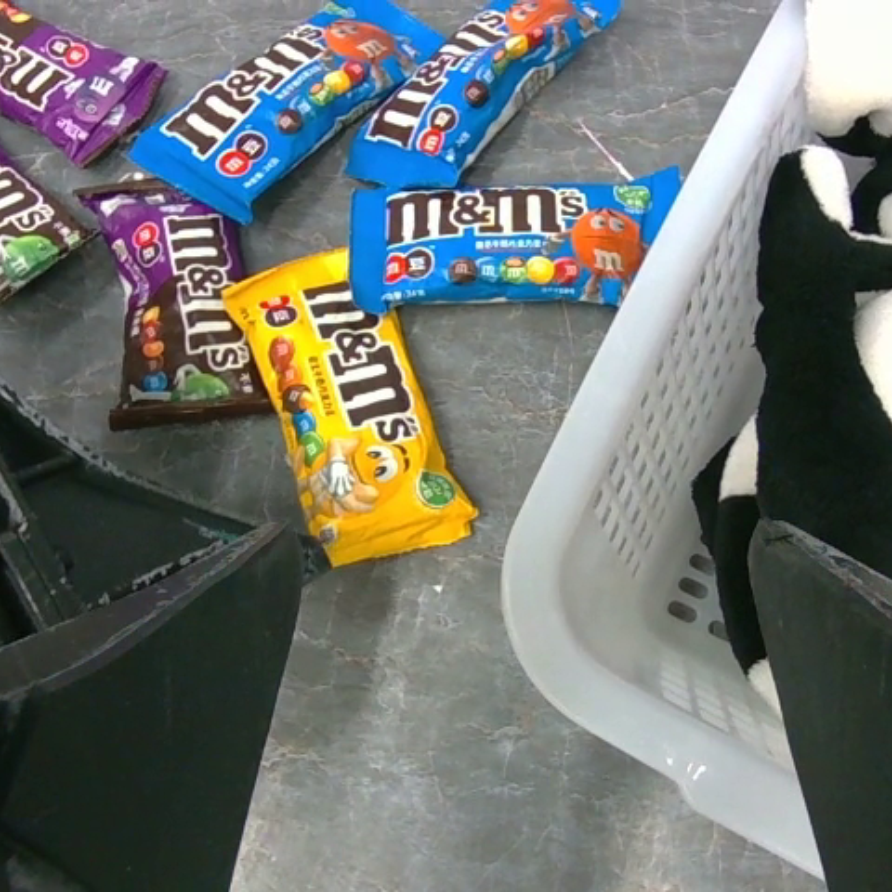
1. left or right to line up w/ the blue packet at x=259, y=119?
Should be left.
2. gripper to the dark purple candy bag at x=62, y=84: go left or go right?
Left, I think.
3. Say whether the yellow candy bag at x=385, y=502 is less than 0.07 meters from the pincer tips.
no
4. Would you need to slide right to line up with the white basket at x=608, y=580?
yes
